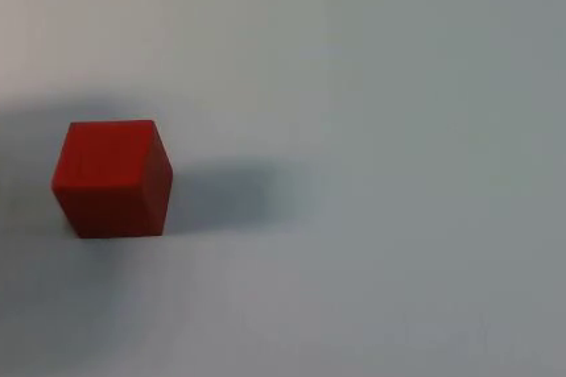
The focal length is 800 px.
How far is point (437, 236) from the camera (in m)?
0.474
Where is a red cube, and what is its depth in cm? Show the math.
Pixel: (112, 182)
Opposite edges: (53, 181), (171, 177)
Size in pixels = √((171 - 53)² + (181 - 177)²) = 118 px
Real size ≈ 7.2 cm
Depth = focal length · real size / size in pixels = 800 · 7.2 / 118 = 48.8 cm
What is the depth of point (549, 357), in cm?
42.1
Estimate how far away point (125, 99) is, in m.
0.559
